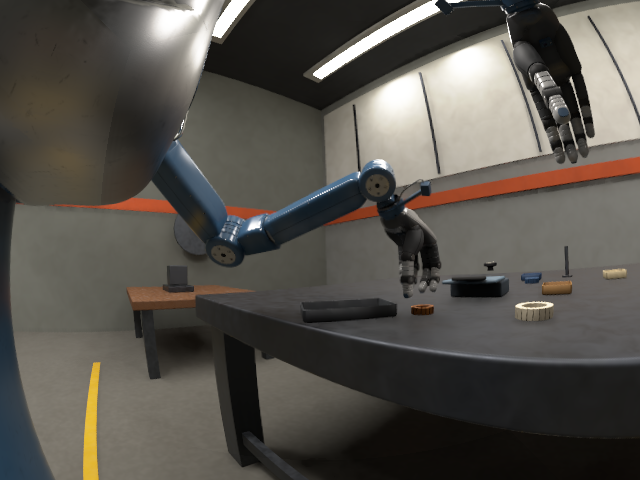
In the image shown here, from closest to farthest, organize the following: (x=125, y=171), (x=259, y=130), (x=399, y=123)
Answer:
(x=125, y=171), (x=399, y=123), (x=259, y=130)

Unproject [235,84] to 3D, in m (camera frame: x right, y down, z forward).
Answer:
(-1.745, -3.212, 5.002)

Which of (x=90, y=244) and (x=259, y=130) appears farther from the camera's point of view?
(x=259, y=130)

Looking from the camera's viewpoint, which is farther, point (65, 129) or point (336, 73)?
point (336, 73)

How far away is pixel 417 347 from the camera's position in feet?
1.24

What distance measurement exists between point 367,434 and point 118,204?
4321 millimetres

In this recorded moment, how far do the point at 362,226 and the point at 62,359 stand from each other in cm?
525.6

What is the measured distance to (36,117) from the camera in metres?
0.12

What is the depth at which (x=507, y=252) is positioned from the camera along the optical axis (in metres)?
3.35

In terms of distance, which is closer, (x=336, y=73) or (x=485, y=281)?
(x=485, y=281)

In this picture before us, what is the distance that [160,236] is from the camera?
3.95 metres

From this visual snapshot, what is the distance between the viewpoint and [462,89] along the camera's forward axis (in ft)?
12.36

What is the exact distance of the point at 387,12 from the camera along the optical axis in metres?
3.30

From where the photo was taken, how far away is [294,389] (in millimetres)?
1968

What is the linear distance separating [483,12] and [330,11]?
251.2 cm

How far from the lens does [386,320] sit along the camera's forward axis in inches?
23.04

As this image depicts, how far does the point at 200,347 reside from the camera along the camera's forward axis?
3.01m

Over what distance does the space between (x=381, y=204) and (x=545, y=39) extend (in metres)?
0.45

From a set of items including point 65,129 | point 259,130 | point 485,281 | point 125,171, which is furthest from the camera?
point 259,130

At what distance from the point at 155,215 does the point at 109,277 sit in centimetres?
122.9

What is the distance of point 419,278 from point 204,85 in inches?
201.87

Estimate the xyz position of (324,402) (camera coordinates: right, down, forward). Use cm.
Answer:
(3.1, 113.7, 173.7)

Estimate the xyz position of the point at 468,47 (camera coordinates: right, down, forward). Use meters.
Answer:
(2.570, -3.332, 3.572)
